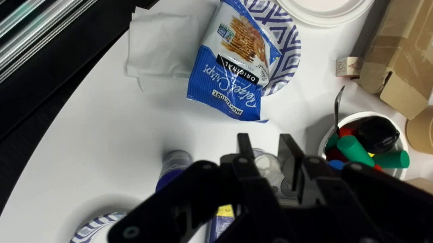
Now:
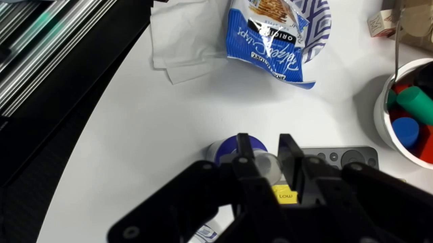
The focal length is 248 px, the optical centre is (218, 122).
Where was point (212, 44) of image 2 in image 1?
[185, 62]
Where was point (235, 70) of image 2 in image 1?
hidden
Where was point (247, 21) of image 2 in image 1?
[217, 56]
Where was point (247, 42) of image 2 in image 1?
[212, 78]
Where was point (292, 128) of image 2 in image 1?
hidden
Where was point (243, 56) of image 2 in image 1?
[203, 96]
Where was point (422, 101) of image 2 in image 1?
[355, 150]
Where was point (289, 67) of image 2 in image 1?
[247, 104]
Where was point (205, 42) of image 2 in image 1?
[179, 58]
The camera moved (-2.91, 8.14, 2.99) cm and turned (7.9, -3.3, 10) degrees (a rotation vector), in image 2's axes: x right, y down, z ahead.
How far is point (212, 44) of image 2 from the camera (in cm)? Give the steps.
Same point in image 1: (185, 62)
Lens distortion: small
Corrected for the turn = (185, 62) rotated by (-7.9, 3.3, -10) degrees = (193, 103)
Shift in y = 103 − 44 = 59 px
Pixels from centre = 103 − 122 = -19 px
Depth = (focal length × move down − pixels from centre × move ahead) ÷ shift = (248 × 8.14 − (-19) × 2.99) ÷ 59 = (2018.72 − (-56.81)) ÷ 59 = 2075.53 ÷ 59 = 35.2 cm
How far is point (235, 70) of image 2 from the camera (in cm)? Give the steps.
Same point in image 1: hidden, so can't triangulate
Estimated depth ≈ 37.2 cm
